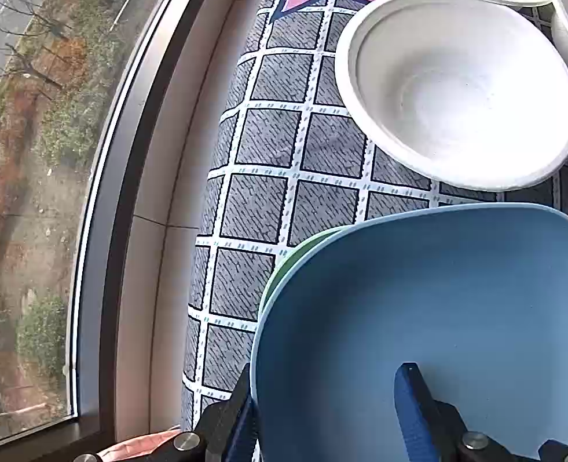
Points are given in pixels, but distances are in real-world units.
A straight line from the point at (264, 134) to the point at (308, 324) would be 0.125 meters long.
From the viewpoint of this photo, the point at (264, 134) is 0.202 meters away.
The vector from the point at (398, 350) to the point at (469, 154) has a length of 0.118 meters.
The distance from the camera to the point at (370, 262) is 0.111 meters.
